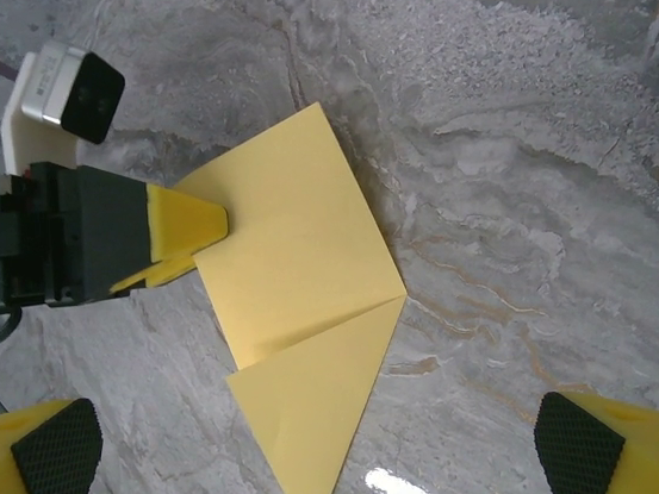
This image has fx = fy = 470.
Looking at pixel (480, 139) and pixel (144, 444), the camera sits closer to pixel (480, 139).
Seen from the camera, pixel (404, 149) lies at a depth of 0.217m.
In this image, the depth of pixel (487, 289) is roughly 0.183m.
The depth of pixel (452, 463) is 0.183m.
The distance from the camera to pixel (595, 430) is 0.078m.
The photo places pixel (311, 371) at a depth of 0.224m.
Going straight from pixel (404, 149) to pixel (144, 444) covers 0.281m.
